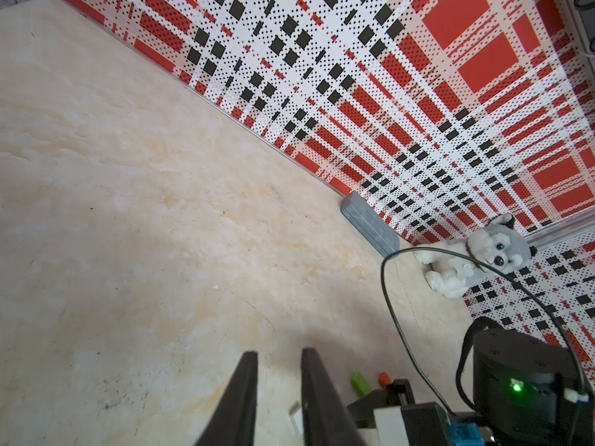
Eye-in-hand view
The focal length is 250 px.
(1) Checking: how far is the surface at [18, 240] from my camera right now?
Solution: approx. 18.4 cm
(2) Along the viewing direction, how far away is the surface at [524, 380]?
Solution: approx. 21.0 cm
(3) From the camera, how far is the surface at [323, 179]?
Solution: approx. 65.2 cm
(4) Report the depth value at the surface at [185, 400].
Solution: approx. 21.0 cm
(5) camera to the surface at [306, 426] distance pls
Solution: approx. 7.7 cm
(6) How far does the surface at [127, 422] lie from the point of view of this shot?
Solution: approx. 17.8 cm
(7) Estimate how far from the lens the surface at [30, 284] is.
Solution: approx. 17.7 cm
